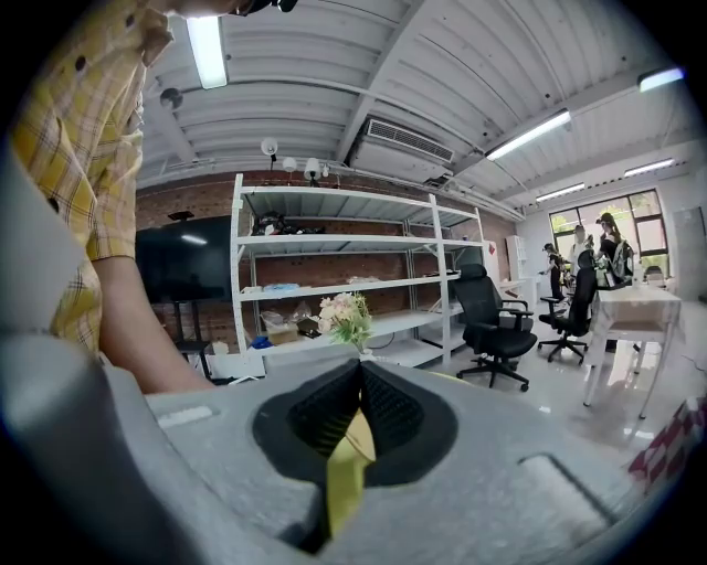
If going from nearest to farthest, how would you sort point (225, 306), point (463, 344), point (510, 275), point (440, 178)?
point (225, 306) < point (463, 344) < point (440, 178) < point (510, 275)

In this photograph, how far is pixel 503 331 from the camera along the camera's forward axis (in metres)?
1.292

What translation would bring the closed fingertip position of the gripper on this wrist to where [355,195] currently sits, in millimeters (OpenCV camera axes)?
(-10, -861, 1413)

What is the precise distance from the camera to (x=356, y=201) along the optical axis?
1655 mm

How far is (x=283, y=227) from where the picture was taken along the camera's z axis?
1.316 m

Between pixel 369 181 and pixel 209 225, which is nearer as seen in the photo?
pixel 209 225

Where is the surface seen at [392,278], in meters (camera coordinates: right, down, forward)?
(0.515, -0.010, 2.379)

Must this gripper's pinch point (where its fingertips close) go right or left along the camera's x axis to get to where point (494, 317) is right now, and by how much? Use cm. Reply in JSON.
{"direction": "right", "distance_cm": 143.1}

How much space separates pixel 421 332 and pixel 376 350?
82.8 cm

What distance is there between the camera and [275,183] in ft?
6.318

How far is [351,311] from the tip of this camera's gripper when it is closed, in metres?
0.333

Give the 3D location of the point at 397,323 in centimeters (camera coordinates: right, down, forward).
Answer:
(41.5, 46.1, 167.3)

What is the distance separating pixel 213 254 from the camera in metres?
1.304

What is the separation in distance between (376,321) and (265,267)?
4.682 ft

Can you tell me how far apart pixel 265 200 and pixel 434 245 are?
6.273 ft

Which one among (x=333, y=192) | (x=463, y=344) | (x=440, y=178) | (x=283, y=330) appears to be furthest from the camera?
(x=440, y=178)

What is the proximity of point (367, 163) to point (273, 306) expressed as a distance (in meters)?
2.235

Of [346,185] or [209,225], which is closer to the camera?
[209,225]

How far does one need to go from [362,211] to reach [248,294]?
1551mm

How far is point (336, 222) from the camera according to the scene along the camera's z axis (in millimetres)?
2125

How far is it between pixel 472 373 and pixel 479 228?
6.818 ft

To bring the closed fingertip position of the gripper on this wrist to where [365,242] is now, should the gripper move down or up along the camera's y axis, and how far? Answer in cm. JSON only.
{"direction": "up", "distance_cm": 40.7}

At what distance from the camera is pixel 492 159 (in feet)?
5.429

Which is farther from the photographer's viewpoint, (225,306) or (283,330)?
(225,306)

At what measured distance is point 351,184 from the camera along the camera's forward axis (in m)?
2.279

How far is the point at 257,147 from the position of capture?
5.840 feet

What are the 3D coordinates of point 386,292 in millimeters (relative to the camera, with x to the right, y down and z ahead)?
(412, 193, 2341)
